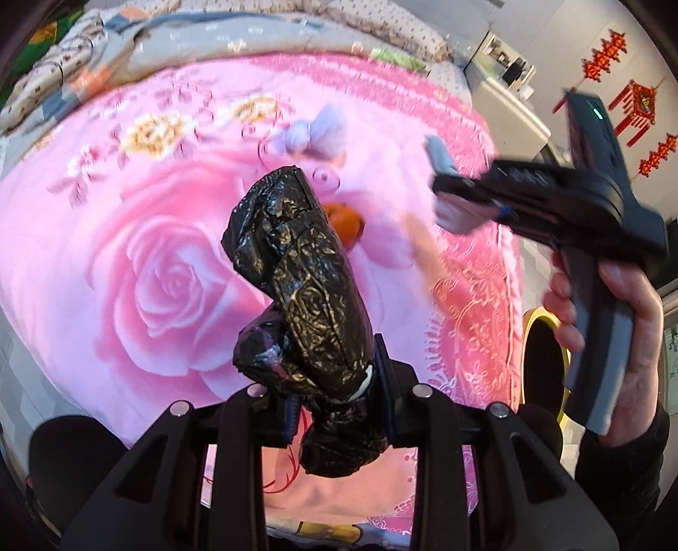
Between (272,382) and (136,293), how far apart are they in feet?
0.547

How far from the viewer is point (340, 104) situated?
0.390m

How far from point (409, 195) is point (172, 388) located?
1.070 ft

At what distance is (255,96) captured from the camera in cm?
33.4

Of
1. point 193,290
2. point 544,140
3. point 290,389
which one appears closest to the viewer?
point 290,389

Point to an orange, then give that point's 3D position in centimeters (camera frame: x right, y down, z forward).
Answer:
(345,218), at (0.5, -4.9, 22.1)

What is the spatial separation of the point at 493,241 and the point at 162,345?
1.338 feet

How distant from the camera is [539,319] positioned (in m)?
0.418

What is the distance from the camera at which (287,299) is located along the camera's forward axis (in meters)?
0.074

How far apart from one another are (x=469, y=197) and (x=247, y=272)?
0.165m

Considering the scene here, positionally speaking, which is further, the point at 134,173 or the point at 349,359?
the point at 134,173

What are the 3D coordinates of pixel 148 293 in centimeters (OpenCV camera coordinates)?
(-15.1, 1.4, 16.4)

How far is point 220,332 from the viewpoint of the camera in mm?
171

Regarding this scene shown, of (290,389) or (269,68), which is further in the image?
(269,68)

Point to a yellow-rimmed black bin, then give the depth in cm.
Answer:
(544, 360), 41.3 cm

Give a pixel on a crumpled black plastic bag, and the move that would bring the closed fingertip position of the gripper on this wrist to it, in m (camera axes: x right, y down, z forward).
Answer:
[301,271], offset (-0.011, -0.036, -0.054)

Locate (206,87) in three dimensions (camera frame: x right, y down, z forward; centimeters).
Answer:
(-23.2, -32.5, 31.7)

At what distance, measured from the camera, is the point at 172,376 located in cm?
14.5

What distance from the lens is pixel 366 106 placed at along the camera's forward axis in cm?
41.1

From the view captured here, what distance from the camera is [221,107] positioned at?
0.302m
